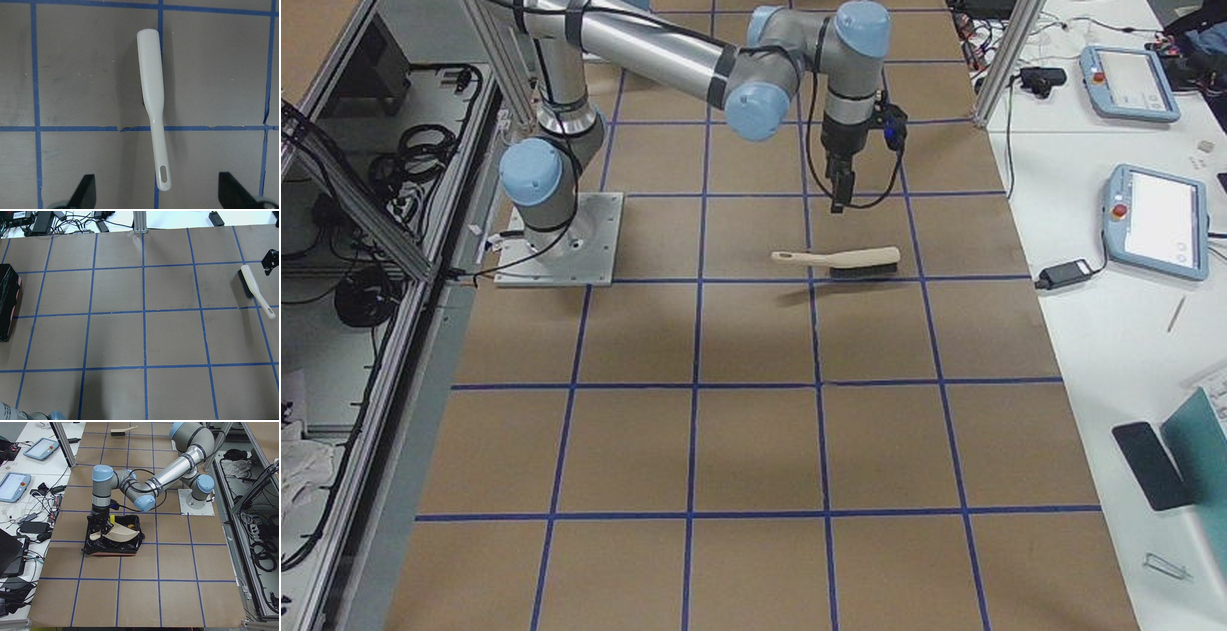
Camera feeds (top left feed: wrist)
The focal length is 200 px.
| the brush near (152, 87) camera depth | 35.3 centimeters |
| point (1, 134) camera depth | 38.7 centimeters |
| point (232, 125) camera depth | 43.0 centimeters |
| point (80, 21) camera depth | 37.7 centimeters |
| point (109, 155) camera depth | 41.2 centimeters |
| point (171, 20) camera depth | 39.3 centimeters |
